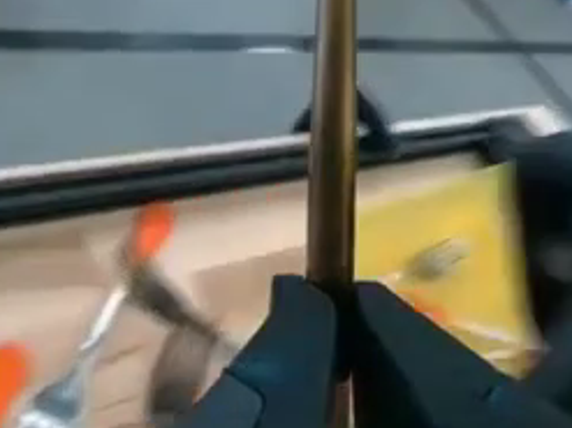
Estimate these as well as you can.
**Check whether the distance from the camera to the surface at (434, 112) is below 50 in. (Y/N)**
N

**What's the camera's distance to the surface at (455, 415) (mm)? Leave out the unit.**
68

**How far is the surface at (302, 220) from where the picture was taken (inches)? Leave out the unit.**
20.7

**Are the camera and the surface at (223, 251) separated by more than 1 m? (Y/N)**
N

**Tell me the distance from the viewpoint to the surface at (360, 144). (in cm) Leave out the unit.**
59.1

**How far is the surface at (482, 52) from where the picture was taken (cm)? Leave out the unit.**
294.3

